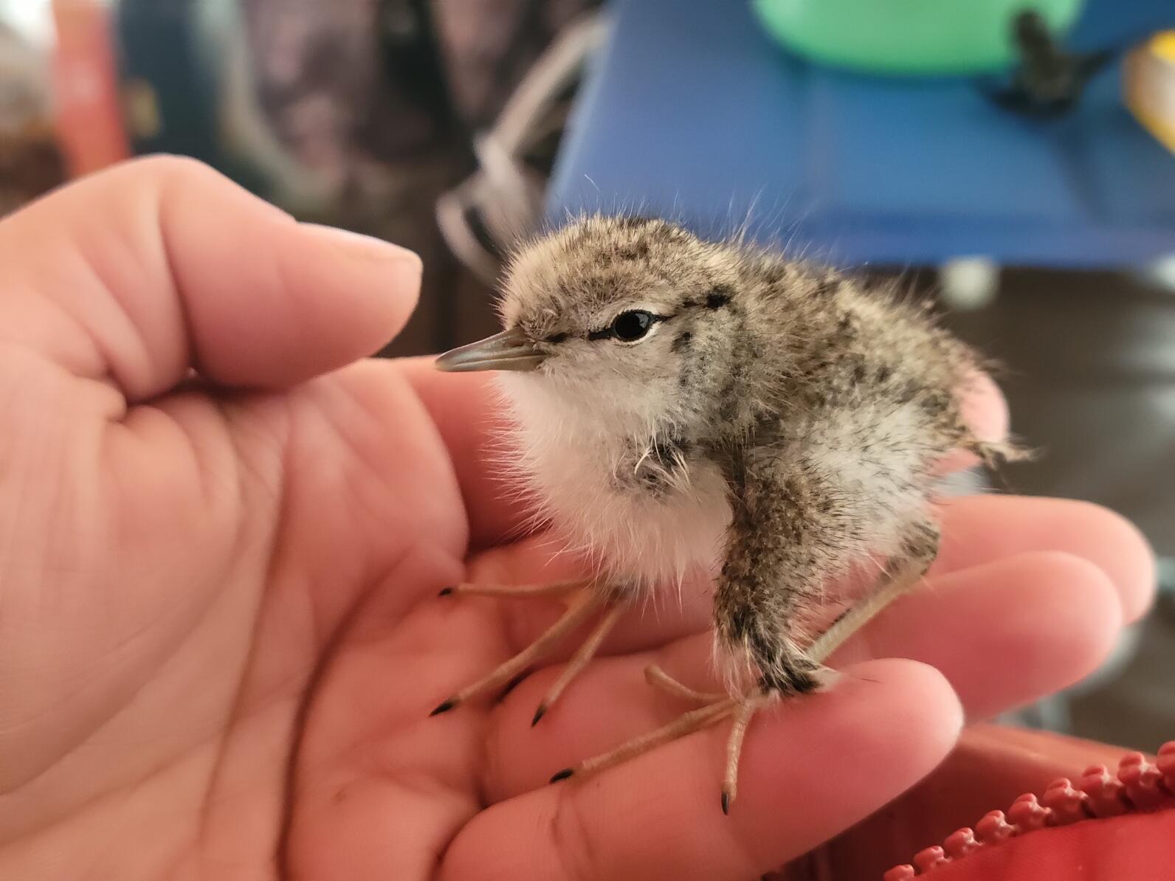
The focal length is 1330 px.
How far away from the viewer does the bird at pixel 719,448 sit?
That's 13.3 cm.

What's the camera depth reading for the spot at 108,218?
Around 13.5 cm.

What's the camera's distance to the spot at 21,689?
Roughly 12.5 cm.

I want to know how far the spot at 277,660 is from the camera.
Roughly 14.5 cm.

